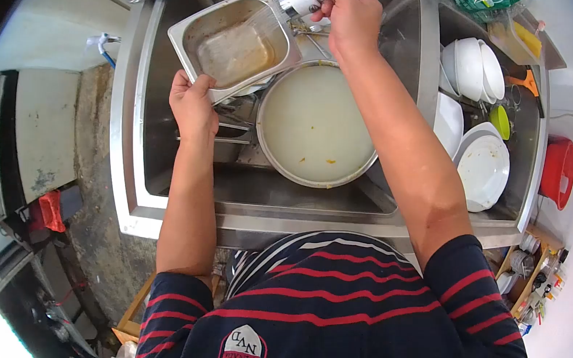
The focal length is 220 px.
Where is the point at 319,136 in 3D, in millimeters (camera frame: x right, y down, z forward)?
(68, -90, 461)

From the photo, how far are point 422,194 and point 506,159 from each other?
0.515m

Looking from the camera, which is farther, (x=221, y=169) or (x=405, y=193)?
(x=221, y=169)

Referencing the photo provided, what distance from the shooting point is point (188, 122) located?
290 millimetres

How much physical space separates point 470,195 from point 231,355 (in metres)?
0.668

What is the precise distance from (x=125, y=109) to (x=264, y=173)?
0.434m

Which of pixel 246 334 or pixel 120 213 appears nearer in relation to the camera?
pixel 246 334

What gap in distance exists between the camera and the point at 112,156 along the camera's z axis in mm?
340

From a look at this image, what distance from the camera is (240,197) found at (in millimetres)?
654

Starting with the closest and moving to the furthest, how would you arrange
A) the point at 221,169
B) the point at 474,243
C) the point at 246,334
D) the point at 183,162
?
the point at 246,334 → the point at 474,243 → the point at 183,162 → the point at 221,169

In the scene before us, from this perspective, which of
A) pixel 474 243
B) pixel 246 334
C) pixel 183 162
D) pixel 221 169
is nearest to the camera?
pixel 246 334

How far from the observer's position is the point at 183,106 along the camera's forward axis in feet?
0.937

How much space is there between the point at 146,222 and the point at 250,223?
1.620ft

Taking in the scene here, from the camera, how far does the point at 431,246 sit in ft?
0.747

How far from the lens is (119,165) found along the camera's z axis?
0.341m

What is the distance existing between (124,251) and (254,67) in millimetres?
1899

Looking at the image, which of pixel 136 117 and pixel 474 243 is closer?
pixel 474 243

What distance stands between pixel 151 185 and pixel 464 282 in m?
0.512

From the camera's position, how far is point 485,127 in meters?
0.409

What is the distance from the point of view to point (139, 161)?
360 millimetres

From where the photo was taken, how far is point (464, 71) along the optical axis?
0.351m

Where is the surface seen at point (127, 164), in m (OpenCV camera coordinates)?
(-0.304, -0.034, 0.349)

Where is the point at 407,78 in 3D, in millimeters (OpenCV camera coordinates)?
(338, -300, 527)
